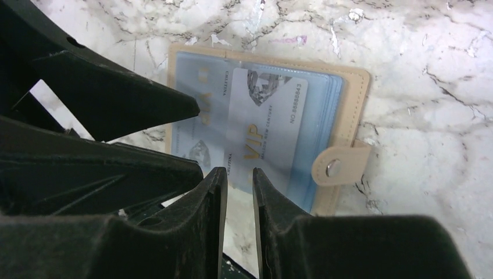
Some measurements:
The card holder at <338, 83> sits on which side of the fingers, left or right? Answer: right
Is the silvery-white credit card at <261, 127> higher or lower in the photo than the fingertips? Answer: higher
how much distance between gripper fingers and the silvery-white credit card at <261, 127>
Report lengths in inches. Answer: 1.7
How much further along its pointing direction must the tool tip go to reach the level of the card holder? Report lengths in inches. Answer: 1.7
